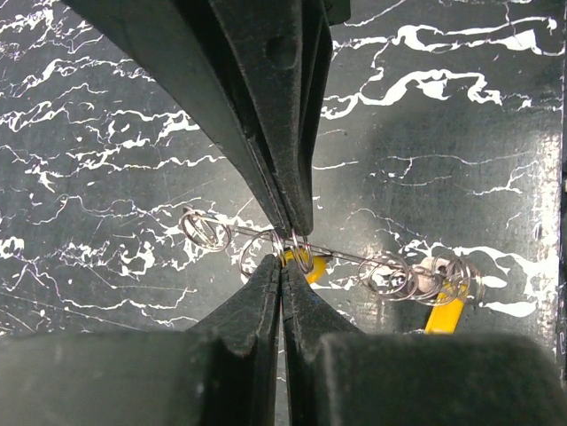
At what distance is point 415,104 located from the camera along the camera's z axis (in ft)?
0.92

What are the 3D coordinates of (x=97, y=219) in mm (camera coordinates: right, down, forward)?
(-189, 7, 389)

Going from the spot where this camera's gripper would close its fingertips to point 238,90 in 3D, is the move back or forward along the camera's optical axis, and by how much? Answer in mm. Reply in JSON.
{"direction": "back", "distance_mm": 43}

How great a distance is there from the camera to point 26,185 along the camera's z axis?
0.45m

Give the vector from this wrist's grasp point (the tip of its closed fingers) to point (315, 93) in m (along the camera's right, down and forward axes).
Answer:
(0.014, -0.065, -0.003)

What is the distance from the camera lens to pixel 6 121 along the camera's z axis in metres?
0.49

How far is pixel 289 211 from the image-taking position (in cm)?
14.0

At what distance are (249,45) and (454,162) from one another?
21.1 centimetres

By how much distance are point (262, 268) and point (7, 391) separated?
0.313 feet

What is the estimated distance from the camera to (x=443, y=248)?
25.4cm

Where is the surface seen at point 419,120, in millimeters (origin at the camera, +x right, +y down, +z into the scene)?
(98, -67, 276)

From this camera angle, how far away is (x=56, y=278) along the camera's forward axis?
39.8cm

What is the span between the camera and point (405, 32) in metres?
0.29

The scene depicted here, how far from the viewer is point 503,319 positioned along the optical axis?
0.763ft

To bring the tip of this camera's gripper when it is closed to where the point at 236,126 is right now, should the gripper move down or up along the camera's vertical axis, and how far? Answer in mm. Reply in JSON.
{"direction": "up", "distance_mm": 44}

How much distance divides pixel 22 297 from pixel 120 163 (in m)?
0.18

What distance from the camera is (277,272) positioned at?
0.13m

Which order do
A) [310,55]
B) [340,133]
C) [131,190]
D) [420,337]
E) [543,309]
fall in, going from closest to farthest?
[420,337] → [310,55] → [543,309] → [340,133] → [131,190]

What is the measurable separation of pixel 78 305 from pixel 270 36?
375 mm

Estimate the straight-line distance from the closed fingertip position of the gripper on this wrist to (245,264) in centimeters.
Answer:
16.7

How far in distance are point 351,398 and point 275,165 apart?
9.8cm

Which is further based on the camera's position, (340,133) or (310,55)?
(340,133)

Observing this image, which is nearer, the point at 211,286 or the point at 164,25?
the point at 164,25

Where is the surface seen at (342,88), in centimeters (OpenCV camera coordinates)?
(4.7, -9.9, 30.6)

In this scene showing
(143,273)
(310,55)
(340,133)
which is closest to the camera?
(310,55)

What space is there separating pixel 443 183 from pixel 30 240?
428mm

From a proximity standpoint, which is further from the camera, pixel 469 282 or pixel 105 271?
pixel 105 271
